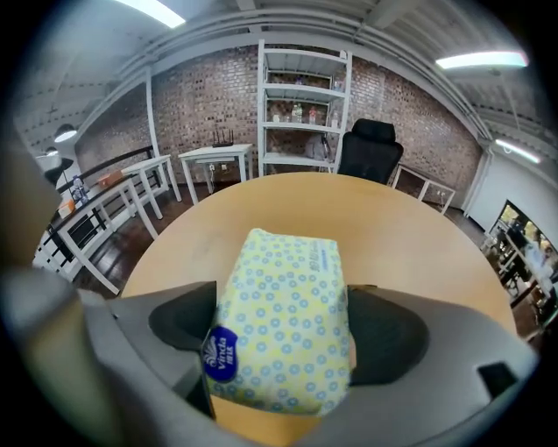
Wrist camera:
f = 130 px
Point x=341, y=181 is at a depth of 52.1 cm.
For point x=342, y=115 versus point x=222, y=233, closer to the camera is point x=222, y=233.
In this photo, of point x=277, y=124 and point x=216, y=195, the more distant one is point x=277, y=124.
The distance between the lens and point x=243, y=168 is 136.2 cm.
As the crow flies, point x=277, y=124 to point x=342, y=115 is 74.7 cm.
